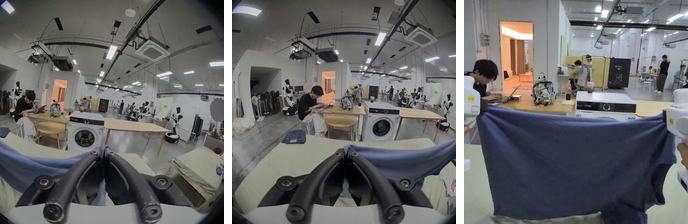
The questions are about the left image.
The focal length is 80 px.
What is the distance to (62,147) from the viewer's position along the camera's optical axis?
149.3cm

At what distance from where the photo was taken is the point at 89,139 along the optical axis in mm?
1361

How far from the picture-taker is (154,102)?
6.26m

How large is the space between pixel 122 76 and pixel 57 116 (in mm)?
8618

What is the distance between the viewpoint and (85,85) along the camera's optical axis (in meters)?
7.62

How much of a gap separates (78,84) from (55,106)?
511.4cm

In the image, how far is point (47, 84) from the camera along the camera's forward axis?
15.090 ft

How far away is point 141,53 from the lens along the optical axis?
8.442 ft

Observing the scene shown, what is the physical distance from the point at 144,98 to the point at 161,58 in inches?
159.02

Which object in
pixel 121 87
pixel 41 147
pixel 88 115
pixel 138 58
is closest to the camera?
pixel 41 147

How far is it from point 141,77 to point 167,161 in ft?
24.14

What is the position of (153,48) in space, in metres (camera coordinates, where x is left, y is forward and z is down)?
(-1.478, 2.037, -2.120)

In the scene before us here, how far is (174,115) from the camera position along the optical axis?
3.10 meters

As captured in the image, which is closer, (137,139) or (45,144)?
(45,144)

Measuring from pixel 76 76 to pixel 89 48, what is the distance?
96.04 inches

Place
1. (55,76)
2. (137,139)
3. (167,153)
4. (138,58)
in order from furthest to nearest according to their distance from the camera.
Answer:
(138,58) → (55,76) → (137,139) → (167,153)

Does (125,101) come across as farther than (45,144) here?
Yes

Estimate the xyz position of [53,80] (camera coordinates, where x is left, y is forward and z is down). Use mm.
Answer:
(4411, 4987, -2427)

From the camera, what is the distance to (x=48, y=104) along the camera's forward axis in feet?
16.60

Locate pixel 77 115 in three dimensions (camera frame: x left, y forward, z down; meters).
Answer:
(0.591, 1.340, 0.059)

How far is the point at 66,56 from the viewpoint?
3725 millimetres

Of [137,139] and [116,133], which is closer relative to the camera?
[137,139]

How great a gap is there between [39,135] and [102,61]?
7894 millimetres
